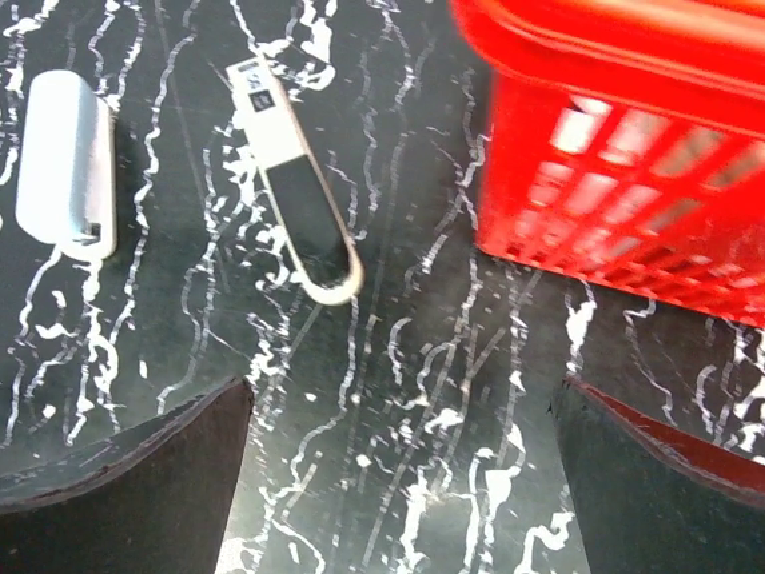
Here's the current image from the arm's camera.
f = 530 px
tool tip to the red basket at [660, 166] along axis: 52 mm.
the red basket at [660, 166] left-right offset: 76 mm right.
